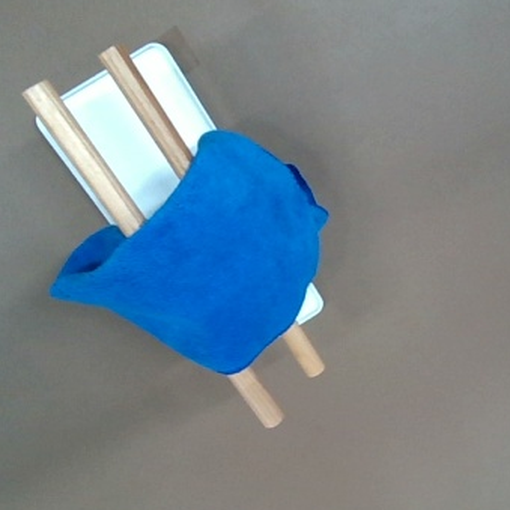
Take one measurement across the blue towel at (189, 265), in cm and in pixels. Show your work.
Real size ~ 14.1 cm
Endpoints: (157, 336), (248, 141)
Apparent size = sqrt((248 - 157)**2 + (336 - 141)**2) = 215 px
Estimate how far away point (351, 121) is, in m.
0.463
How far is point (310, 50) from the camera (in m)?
0.438
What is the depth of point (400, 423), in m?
0.569
